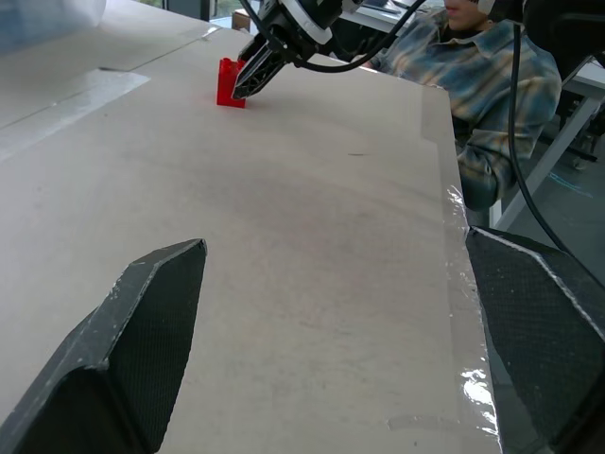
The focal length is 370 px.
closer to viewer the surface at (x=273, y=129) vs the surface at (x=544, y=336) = surface at (x=544, y=336)
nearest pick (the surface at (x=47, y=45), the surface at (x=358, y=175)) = surface at (x=358, y=175)
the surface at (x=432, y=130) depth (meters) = 0.45
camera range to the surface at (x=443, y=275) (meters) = 0.26
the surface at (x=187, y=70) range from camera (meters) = 0.45
